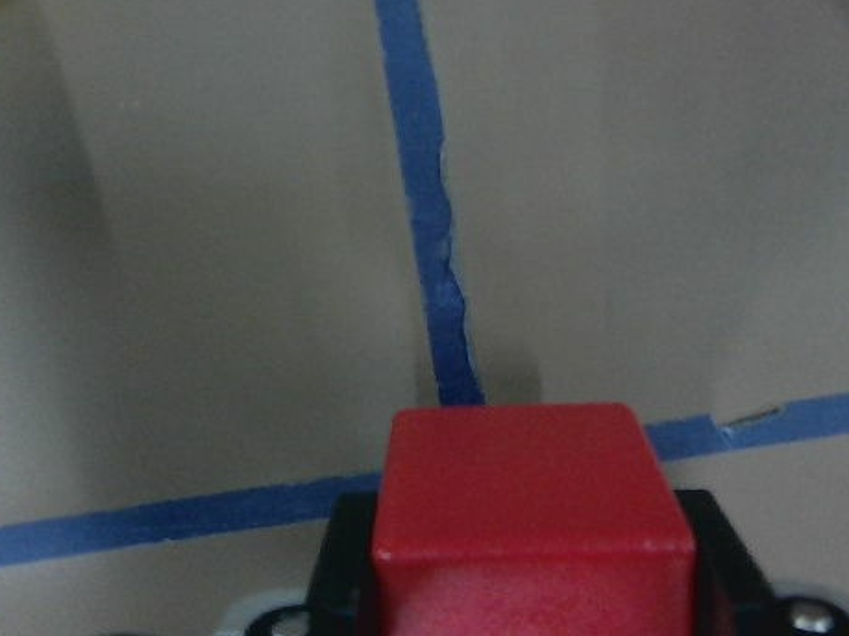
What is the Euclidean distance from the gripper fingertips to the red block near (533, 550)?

1.3 in

